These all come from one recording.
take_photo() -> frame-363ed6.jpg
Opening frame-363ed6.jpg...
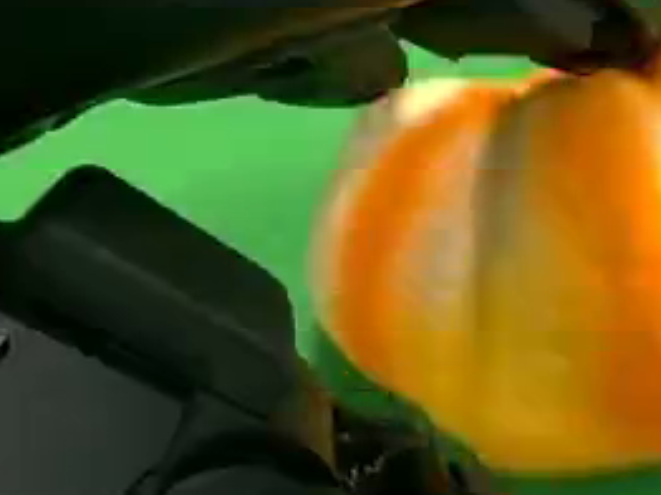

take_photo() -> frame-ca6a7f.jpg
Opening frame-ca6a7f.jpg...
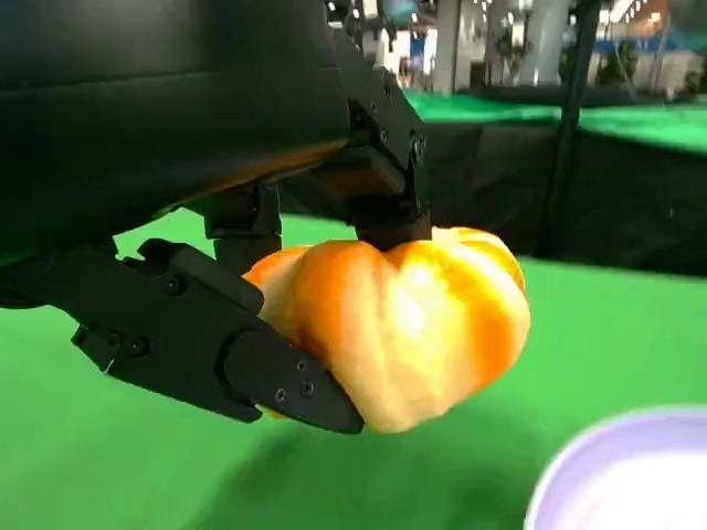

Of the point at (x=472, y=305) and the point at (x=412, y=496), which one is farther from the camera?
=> point at (x=412, y=496)
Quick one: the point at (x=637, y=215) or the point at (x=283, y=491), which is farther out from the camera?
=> point at (x=637, y=215)
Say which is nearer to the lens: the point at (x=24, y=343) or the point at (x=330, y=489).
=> point at (x=330, y=489)
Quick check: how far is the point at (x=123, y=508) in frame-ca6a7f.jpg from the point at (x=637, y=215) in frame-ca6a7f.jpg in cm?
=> 74.6
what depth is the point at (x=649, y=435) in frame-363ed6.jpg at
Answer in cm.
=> 14.2
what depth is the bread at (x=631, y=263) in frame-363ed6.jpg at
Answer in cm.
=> 13.7
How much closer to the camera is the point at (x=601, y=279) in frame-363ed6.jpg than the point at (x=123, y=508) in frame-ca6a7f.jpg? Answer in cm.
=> 2.9
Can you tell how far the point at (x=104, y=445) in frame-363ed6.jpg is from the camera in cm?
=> 8.3
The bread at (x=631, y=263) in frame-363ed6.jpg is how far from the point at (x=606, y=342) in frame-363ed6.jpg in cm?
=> 1.2
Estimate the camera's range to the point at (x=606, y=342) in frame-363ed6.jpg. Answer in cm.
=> 14.0
